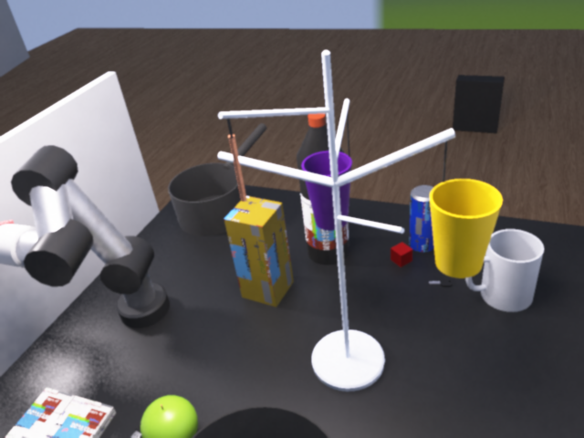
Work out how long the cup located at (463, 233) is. 12.8 centimeters
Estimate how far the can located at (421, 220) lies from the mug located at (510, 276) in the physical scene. 20.6 centimeters
